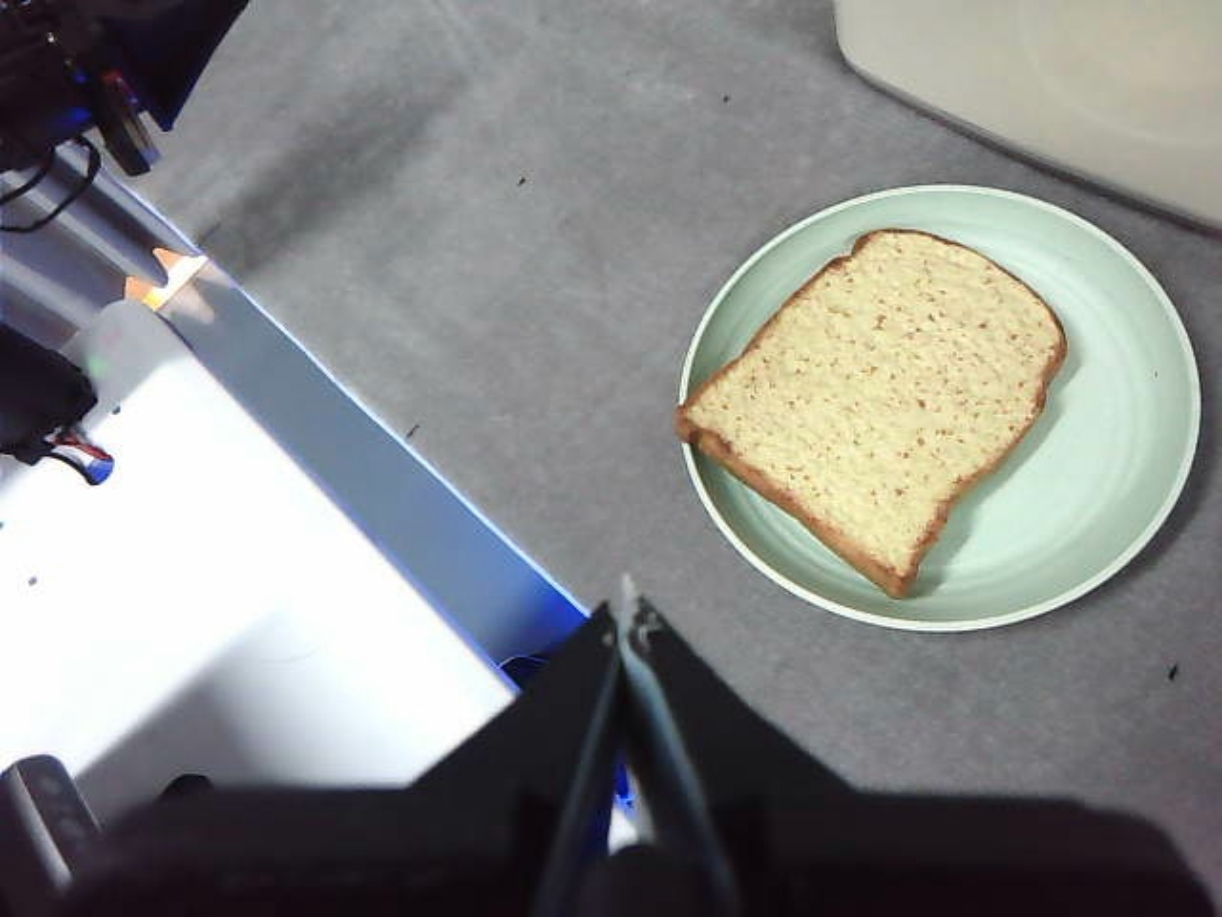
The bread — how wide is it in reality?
10.9 cm
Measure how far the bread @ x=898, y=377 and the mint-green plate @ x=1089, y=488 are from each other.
8.4 cm
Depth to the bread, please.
35.3 cm
